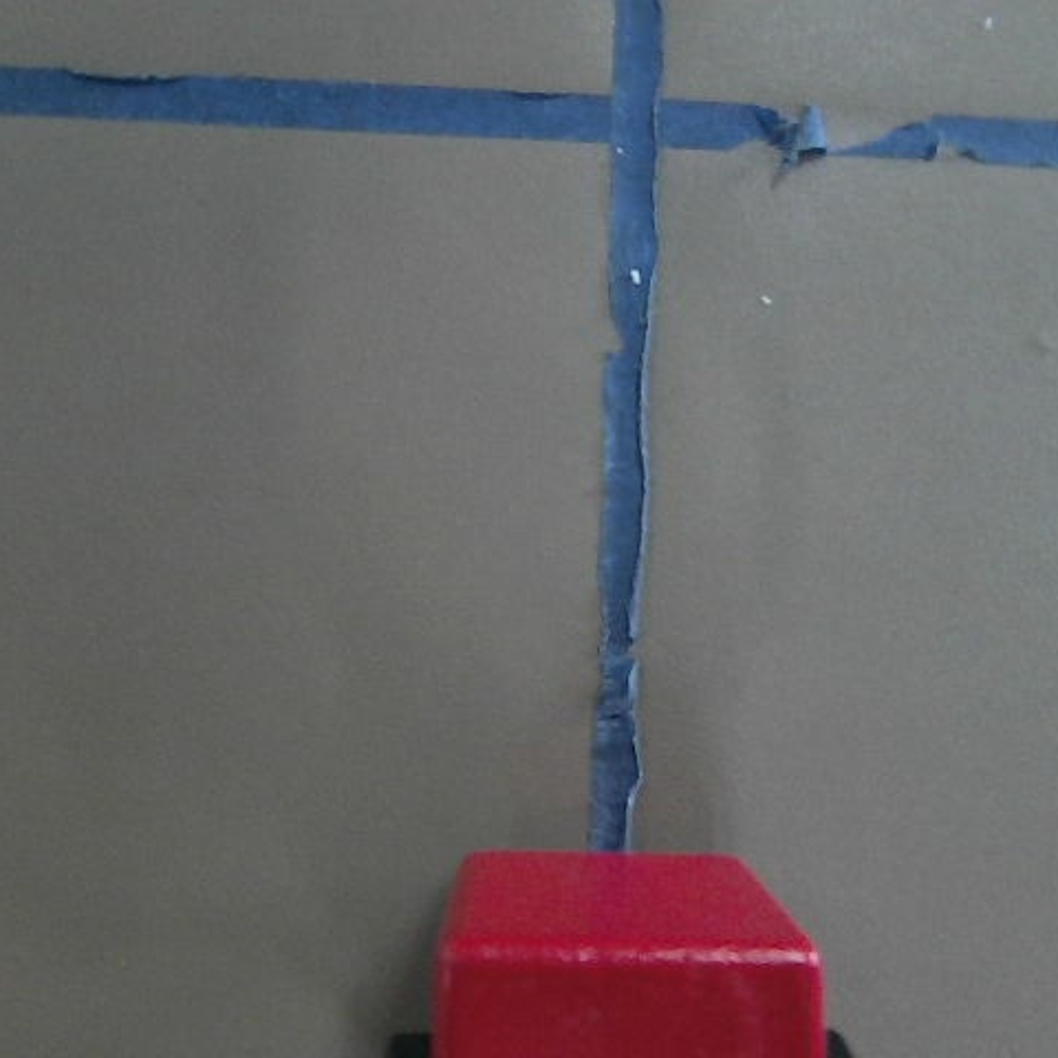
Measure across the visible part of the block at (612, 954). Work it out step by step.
Physical size ≈ 5.0 cm
Edge pixels: (439, 954), (816, 954)
Size in pixels = 816 − 439 = 377 px
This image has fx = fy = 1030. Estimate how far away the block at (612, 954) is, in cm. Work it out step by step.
Distance from the camera = focal length × physical size ÷ size in pixels = 1030 × 5.0 ÷ 377 = 13.7 cm
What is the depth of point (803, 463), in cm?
19.6
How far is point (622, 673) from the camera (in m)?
0.190
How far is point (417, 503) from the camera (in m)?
0.193
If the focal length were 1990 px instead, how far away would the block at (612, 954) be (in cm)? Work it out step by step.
Distance from the camera = focal length × physical size ÷ size in pixels = 1990 × 5.0 ÷ 377 = 26.4 cm
